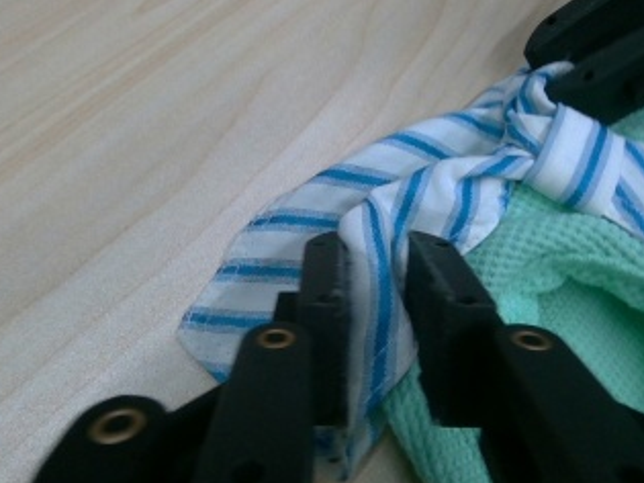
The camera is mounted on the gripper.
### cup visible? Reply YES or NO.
NO

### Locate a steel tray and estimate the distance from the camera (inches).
not visible

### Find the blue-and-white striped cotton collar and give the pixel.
[436, 189]

